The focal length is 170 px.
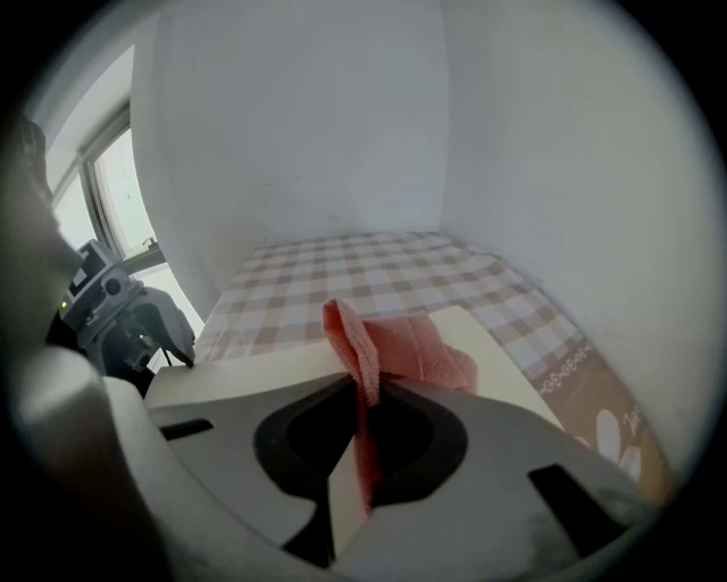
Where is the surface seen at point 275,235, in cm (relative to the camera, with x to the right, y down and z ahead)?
(-30.3, -17.2, 54.2)

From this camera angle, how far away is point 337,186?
50.2 centimetres

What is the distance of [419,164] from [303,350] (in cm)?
64.2

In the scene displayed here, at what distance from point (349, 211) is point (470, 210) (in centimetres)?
39.5

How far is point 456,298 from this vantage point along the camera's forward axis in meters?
0.277

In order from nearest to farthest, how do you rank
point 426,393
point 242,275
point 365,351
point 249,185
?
point 426,393 < point 365,351 < point 242,275 < point 249,185

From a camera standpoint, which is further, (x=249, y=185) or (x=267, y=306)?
(x=249, y=185)

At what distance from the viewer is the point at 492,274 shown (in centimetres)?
32.5

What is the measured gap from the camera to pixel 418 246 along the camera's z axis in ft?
1.484

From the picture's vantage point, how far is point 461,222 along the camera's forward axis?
51.1 centimetres

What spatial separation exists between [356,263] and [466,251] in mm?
287

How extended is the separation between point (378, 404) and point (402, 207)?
2.011ft

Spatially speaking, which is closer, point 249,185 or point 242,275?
point 242,275

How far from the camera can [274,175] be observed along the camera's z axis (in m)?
0.443

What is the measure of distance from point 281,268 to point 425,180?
55.3 centimetres

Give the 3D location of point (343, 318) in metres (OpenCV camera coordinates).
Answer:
(-0.013, 0.022, 0.110)

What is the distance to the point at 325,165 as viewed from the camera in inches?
18.05

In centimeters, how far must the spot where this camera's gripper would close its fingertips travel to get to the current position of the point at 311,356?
4.8

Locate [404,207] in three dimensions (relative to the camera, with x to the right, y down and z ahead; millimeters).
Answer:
(149, -281, 574)

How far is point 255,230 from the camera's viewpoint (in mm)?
517

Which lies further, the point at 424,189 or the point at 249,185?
the point at 424,189

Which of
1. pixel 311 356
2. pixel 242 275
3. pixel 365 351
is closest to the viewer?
pixel 365 351

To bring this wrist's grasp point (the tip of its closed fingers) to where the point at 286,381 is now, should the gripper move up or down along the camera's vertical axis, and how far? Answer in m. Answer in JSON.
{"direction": "down", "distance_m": 0.022}

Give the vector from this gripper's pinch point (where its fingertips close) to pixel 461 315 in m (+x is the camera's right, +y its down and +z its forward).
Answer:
(0.109, -0.022, 0.055)

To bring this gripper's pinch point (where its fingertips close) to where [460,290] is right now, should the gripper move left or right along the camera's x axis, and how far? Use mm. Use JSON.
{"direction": "right", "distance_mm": 188}

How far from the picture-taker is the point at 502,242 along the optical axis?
0.372 meters

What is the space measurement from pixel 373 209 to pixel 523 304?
50.4 centimetres
